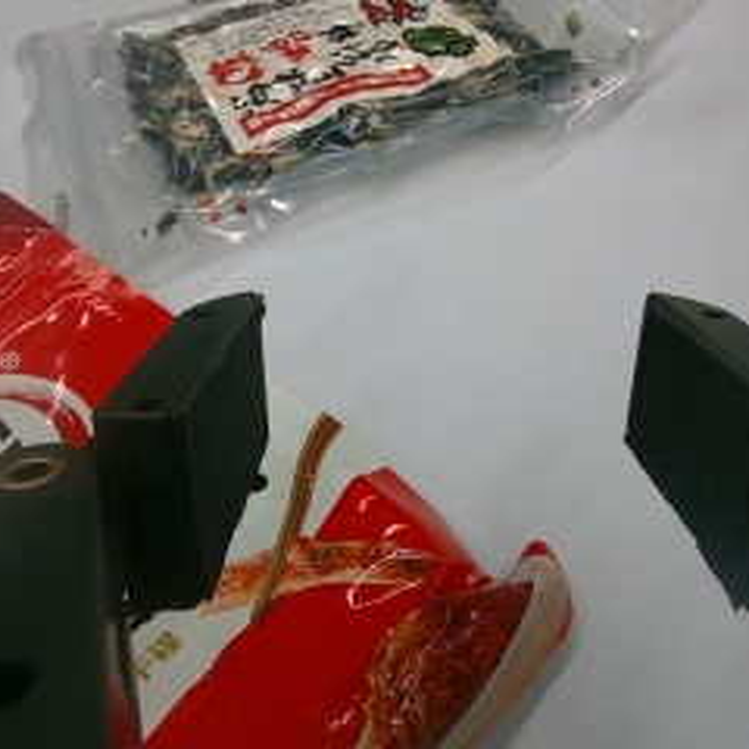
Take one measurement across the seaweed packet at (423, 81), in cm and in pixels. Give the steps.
Actual size: about 28.6 cm
Edges: (28, 160), (668, 33)
Size in pixels = sqrt((668 - 28)^2 + (160 - 33)^2) = 652 px
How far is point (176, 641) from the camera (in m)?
0.14
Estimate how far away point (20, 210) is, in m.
0.20
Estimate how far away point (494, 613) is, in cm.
13.6
